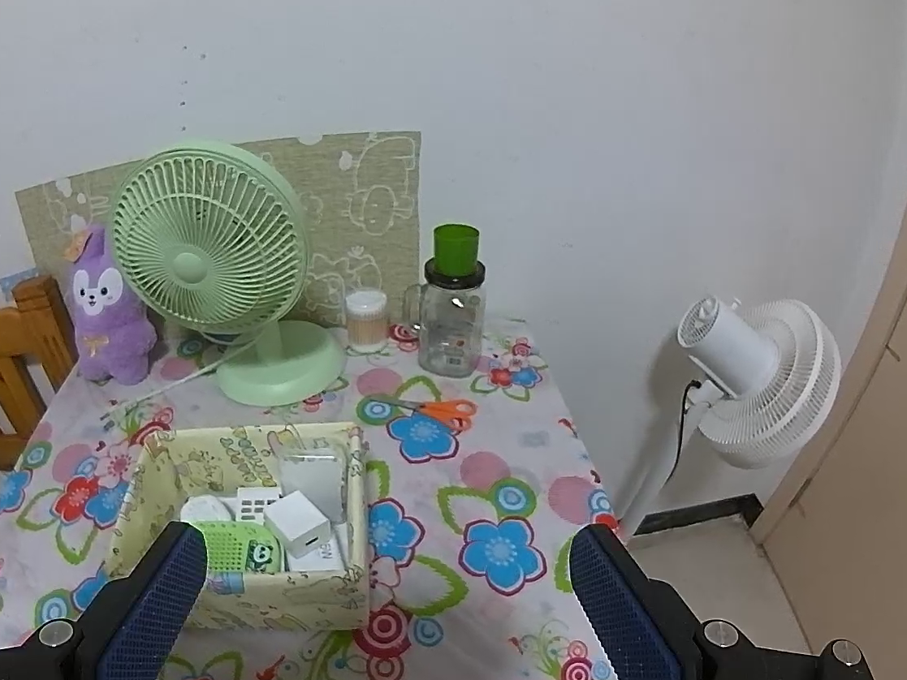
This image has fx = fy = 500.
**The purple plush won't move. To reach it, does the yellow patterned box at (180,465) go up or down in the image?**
Up.

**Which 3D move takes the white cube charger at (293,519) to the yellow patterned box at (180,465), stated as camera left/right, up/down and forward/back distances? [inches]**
4.7 inches to the left, 1.4 inches up, 1.9 inches forward.

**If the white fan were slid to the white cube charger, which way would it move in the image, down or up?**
Down.

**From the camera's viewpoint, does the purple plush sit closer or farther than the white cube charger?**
Farther.

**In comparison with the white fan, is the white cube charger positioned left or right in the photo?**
Left.

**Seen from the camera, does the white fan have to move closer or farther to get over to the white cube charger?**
Closer.

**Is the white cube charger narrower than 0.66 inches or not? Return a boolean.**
False

